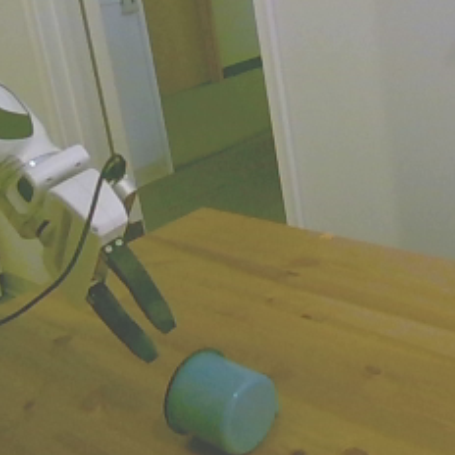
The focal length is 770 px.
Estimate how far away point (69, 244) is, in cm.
77.6
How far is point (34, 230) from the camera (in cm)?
79.7
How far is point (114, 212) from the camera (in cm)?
72.4
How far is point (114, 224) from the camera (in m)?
0.725
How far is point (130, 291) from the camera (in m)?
0.737
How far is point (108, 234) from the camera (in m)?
0.734
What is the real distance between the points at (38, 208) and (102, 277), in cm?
11.3
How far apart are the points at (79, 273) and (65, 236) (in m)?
0.042
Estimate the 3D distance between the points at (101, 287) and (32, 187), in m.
0.148
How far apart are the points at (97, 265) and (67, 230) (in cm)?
6.4
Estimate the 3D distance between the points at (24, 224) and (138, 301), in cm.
14.8
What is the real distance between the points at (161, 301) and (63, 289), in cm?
16.6
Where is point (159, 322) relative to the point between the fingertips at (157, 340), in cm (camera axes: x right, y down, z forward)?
1.0, -2.8, -3.8
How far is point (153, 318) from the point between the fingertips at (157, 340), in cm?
5.1
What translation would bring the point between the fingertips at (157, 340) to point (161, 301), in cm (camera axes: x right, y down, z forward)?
1.0, -4.6, -2.9
